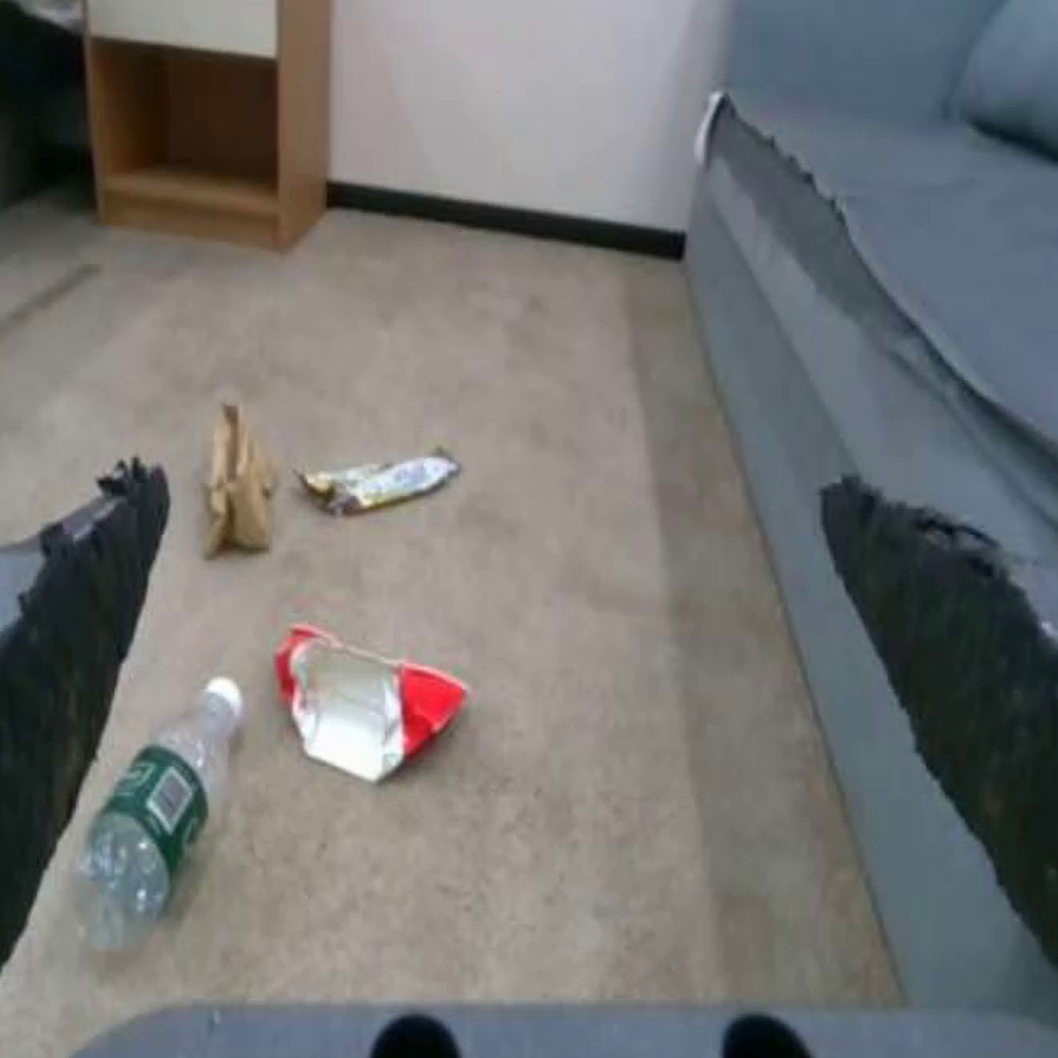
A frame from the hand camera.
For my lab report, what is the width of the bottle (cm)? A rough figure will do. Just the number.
6

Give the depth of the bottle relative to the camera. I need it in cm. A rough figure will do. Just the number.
49

